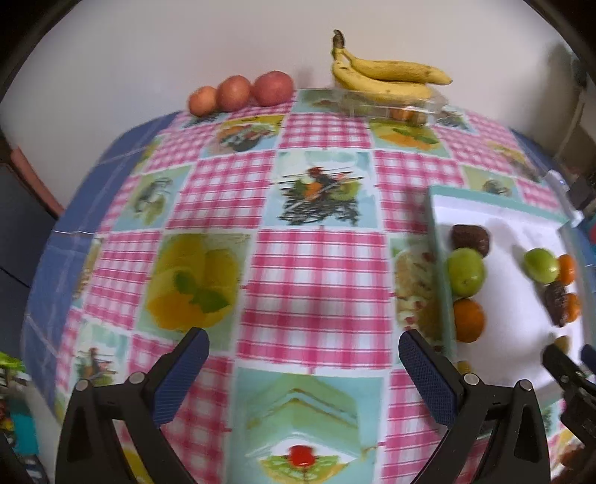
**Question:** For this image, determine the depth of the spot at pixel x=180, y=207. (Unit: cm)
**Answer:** 25.4 cm.

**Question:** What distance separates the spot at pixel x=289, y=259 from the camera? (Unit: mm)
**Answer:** 207 mm from the camera.

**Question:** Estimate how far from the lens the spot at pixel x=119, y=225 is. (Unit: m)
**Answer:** That's 0.259 m.

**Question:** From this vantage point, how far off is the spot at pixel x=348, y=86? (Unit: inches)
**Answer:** Depth: 10.2 in.

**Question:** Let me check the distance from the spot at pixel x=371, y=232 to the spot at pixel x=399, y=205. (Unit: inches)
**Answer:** ~2.0 in

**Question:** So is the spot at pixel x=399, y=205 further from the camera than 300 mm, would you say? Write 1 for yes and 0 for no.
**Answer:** 0

